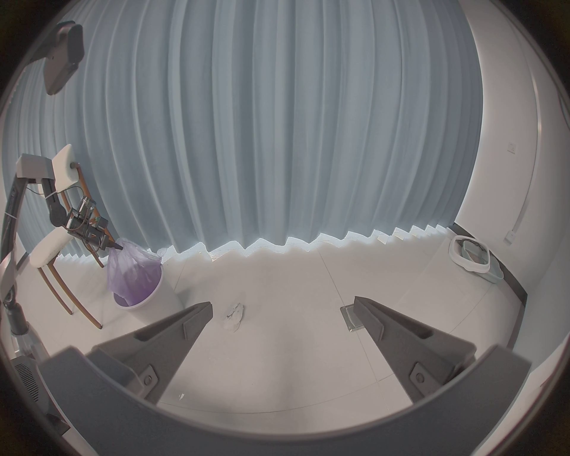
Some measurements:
greater camera distance (the surface at [423, 209], the surface at [305, 298]): the surface at [423, 209]
camera range to the surface at [198, 293]: 64 cm
depth order the surface at [296, 292] vs the surface at [164, 242] - farther: the surface at [164, 242]
